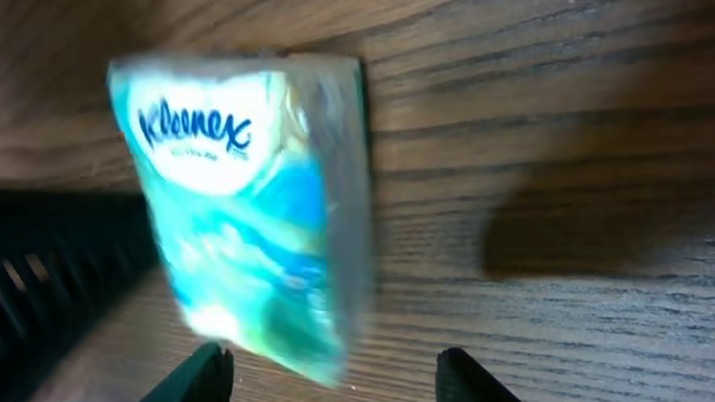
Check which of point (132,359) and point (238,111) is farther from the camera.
I'd go with point (132,359).
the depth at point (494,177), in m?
Depth: 0.096 metres.
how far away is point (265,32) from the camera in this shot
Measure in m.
Looks like 0.107 metres.
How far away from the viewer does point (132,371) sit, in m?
It's 0.239 metres away.
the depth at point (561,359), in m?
0.109 metres or so.
